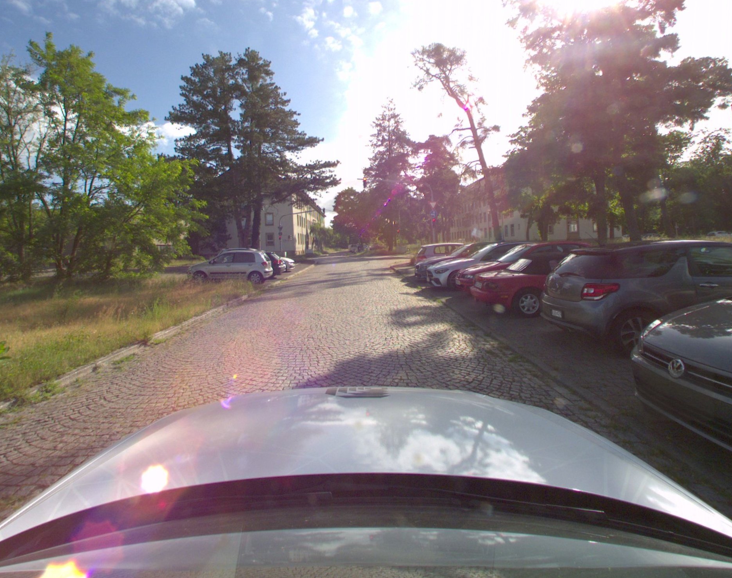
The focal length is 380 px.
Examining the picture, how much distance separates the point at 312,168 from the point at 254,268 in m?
22.4

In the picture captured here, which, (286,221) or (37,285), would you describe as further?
(286,221)

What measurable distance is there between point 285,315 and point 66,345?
3965mm

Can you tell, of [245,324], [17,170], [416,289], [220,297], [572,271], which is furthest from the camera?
[17,170]

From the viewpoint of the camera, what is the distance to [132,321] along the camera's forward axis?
25.4 ft

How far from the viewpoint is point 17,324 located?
8.22 metres

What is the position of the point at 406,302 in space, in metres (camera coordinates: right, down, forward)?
(1.04, 0.33, 10.15)

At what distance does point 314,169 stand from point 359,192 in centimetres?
3850

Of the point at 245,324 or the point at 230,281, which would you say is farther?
the point at 230,281

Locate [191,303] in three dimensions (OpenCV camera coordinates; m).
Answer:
(-5.00, 0.39, 10.80)

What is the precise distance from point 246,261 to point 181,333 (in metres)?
9.44

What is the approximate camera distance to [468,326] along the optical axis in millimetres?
7511

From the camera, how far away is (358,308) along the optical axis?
9214mm

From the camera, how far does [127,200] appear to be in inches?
561

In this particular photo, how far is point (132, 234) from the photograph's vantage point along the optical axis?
14033mm

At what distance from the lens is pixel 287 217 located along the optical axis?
6450 centimetres

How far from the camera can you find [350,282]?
15875mm

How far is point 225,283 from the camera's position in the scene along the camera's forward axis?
13.8 m

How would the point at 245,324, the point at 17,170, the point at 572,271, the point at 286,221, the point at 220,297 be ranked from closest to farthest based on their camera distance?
the point at 572,271, the point at 245,324, the point at 220,297, the point at 17,170, the point at 286,221

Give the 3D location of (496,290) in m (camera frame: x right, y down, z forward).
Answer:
(2.63, 0.00, 7.87)

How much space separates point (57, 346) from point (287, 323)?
3661mm

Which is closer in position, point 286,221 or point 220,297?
point 220,297

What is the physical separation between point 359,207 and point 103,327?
6587 cm
